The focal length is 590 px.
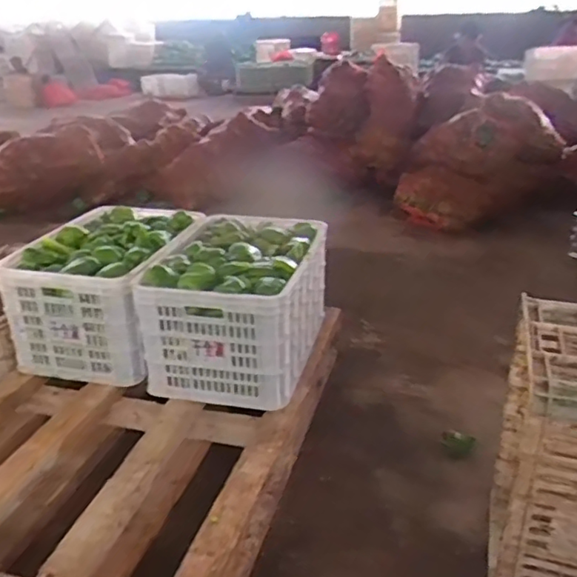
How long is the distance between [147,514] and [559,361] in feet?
2.785

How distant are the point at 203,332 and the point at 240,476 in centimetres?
32.5

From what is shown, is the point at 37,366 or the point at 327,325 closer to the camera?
the point at 37,366

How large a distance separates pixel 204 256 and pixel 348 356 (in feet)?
2.068

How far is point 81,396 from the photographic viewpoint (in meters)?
1.375

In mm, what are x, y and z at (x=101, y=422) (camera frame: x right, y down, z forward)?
(-444, 317, 1396)

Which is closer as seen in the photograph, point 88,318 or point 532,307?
point 532,307

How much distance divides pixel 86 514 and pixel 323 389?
765 mm

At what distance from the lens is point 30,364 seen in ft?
4.784

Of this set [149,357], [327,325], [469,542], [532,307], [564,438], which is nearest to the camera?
[564,438]

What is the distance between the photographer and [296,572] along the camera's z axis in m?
1.100

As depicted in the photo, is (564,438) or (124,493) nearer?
(564,438)

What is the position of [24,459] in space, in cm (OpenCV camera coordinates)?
(-53.7, 34.7, 119.7)

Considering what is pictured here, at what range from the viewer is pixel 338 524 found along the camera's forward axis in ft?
4.006

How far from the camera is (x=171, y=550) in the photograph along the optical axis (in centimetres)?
120.5

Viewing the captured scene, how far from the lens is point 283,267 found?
137.5 centimetres

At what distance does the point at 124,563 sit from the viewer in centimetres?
108.4

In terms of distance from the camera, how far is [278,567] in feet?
3.650

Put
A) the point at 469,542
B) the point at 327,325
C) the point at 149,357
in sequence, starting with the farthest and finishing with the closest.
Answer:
the point at 327,325 > the point at 149,357 > the point at 469,542

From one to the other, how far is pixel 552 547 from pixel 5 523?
95.0cm

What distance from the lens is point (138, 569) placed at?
114.2cm

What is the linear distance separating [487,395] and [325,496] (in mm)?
642

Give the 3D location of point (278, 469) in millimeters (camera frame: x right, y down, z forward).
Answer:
(-22, 383, 1248)
